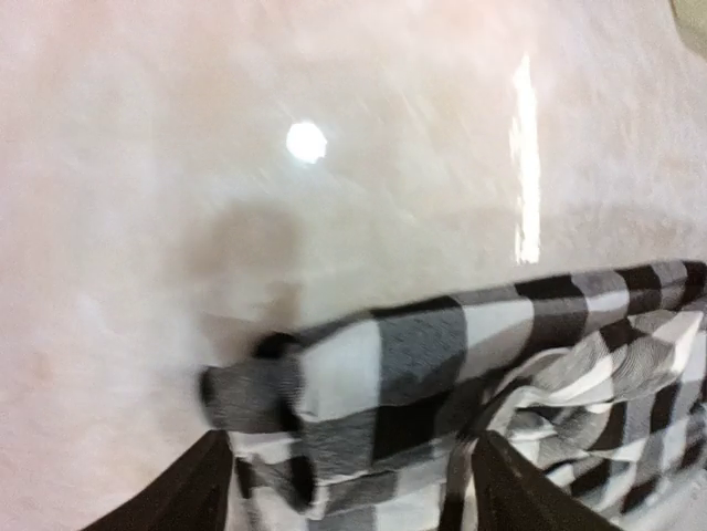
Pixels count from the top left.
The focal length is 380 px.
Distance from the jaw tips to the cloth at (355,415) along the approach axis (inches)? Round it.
about 2 inches
